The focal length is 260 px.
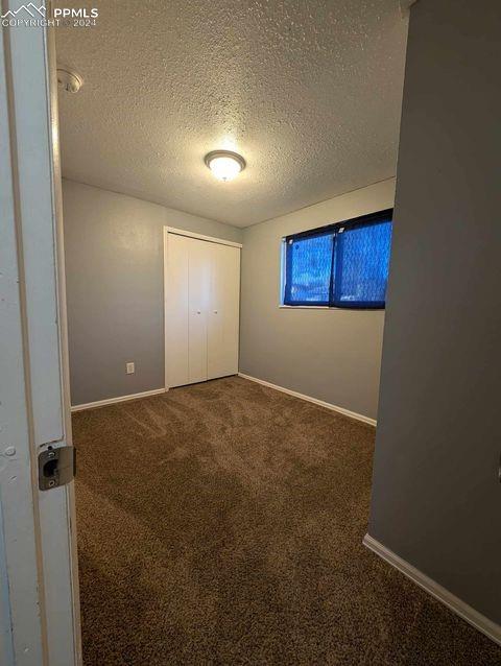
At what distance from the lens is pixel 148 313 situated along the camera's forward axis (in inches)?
123

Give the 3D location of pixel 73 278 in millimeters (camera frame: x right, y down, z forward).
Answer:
(-1789, -554, 2582)

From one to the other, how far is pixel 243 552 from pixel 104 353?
7.94 ft

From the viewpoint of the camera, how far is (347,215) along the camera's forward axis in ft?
8.77

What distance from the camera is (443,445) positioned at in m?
1.01

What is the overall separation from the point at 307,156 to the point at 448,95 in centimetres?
124

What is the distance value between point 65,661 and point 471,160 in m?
1.68

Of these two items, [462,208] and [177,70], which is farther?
[177,70]

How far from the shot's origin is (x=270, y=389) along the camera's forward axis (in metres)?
3.49

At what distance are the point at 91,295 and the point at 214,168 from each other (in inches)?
70.7

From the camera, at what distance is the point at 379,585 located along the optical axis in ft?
3.56

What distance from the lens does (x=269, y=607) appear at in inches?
39.3

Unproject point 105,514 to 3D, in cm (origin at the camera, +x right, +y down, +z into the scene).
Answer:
(-80, 100, 142)

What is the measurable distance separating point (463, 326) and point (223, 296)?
3.12 metres

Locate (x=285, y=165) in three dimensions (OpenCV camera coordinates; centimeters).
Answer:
(30, -142, 217)

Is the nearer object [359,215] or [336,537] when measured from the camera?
[336,537]

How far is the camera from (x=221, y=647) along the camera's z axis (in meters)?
0.88

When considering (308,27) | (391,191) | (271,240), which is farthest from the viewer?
(271,240)

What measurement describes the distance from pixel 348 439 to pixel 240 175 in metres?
2.57

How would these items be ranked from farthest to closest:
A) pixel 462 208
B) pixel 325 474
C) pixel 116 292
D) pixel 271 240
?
pixel 271 240 → pixel 116 292 → pixel 325 474 → pixel 462 208

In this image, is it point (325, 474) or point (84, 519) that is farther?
point (325, 474)

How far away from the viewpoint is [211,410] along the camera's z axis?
9.14 feet

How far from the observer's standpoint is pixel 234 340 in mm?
4020
